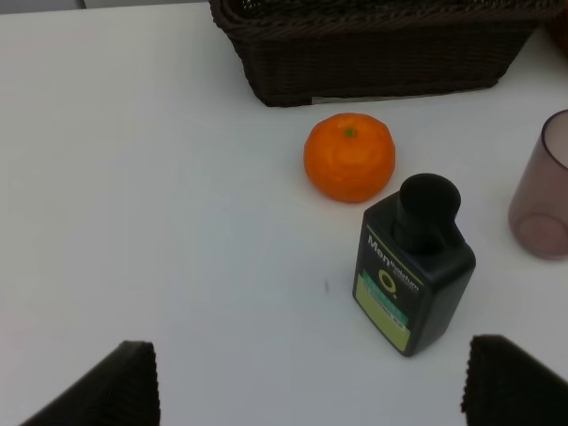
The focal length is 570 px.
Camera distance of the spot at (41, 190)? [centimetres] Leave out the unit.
47.5
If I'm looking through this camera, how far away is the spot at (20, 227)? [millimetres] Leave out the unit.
452
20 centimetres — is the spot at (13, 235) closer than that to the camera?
nope
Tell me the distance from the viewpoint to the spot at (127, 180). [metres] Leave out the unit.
0.481
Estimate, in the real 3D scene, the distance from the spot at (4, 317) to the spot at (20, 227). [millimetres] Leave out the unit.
78
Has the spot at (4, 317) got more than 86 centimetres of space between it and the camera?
nope
